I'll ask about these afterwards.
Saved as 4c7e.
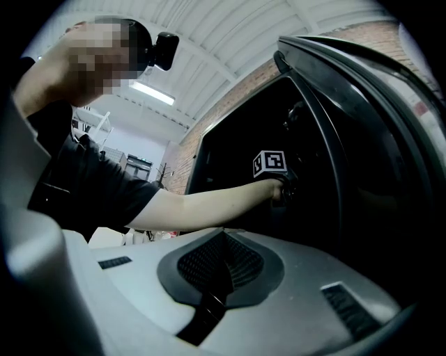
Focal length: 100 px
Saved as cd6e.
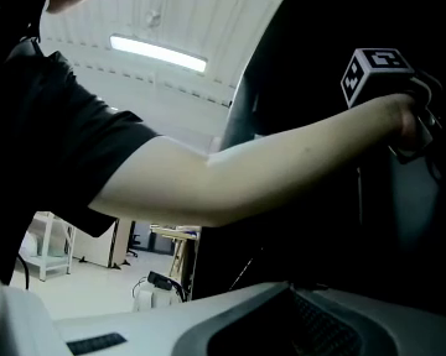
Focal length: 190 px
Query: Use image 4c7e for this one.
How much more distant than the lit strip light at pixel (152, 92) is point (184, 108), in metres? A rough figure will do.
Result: 0.9
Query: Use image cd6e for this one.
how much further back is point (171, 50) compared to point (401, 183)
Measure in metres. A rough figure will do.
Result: 1.7
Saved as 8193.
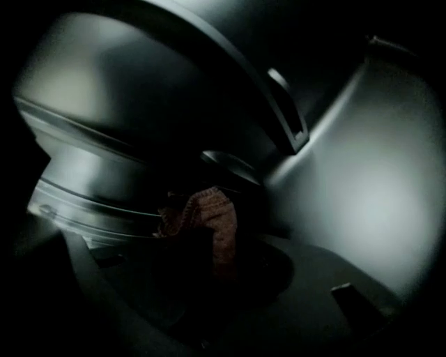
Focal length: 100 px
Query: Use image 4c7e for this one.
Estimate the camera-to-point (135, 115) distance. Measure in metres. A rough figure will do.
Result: 2.0
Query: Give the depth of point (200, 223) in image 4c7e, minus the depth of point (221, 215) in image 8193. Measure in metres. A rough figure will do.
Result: 0.1
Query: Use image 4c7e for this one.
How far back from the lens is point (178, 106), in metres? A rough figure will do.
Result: 2.2
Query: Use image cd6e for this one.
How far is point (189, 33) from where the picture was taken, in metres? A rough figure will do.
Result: 2.1
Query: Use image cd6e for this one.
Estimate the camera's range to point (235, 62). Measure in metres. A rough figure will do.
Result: 2.4
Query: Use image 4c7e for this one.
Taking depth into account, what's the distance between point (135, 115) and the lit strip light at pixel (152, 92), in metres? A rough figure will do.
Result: 1.2
